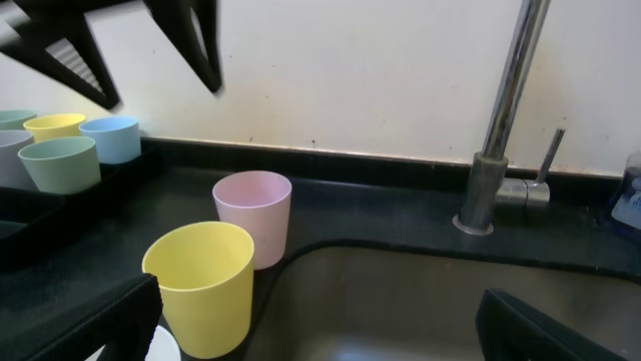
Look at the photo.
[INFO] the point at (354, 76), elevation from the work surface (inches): 6.1
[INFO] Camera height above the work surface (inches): 9.3
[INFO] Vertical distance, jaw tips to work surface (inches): 6.3
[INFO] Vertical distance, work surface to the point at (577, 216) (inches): 0.0
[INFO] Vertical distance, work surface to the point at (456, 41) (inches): 8.0
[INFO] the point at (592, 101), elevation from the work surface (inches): 5.4
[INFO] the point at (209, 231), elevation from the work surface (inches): 3.0
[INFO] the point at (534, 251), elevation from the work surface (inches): 0.0
